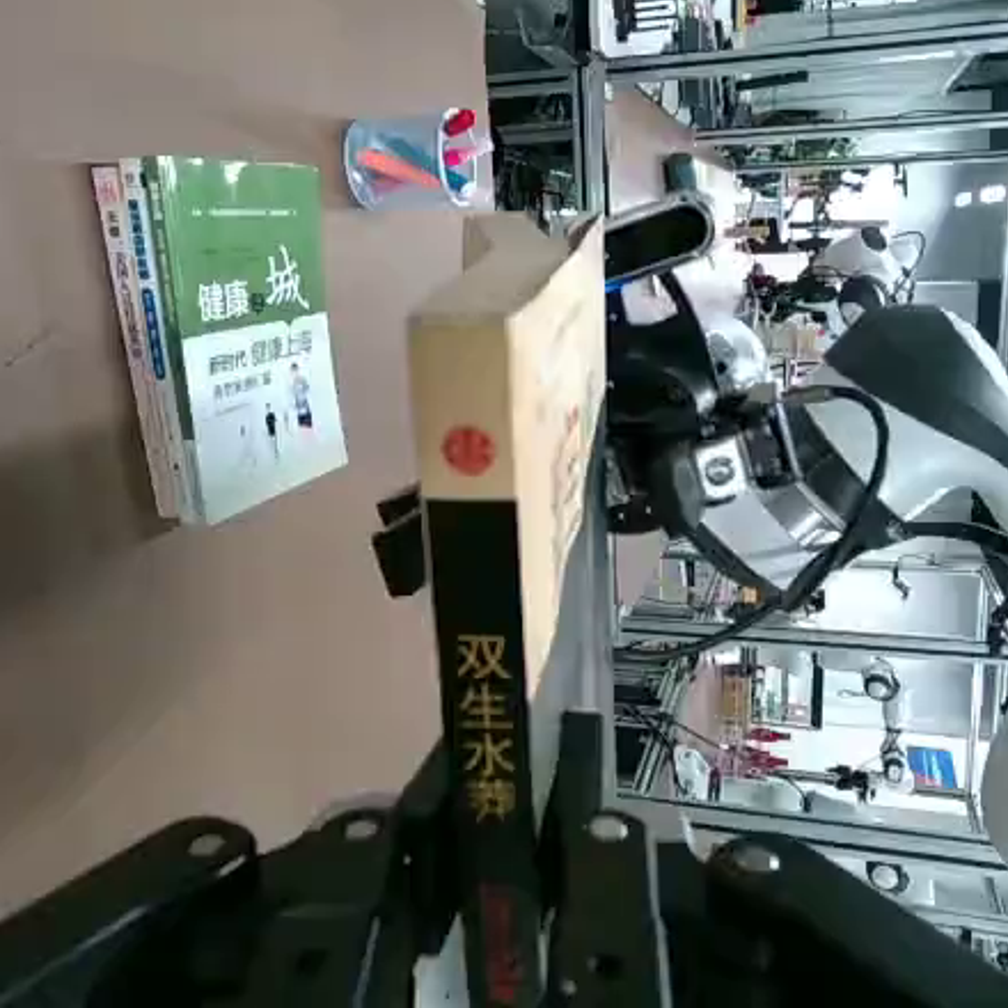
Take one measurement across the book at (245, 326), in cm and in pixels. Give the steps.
True size ~ 23.6 cm
Opposite edges: (228, 160), (264, 500)
Apparent size = sqrt((264 - 228)**2 + (500 - 160)**2) = 342 px
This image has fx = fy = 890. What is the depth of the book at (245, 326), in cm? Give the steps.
Depth = focal length * true size / apparent size = 890 * 23.6 / 342 = 61.4 cm
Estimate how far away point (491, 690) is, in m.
0.105
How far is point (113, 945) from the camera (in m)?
0.089
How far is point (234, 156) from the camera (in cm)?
67.1
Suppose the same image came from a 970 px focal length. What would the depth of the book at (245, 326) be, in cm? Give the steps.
Depth = focal length * true size / apparent size = 970 * 23.6 / 342 = 66.9 cm
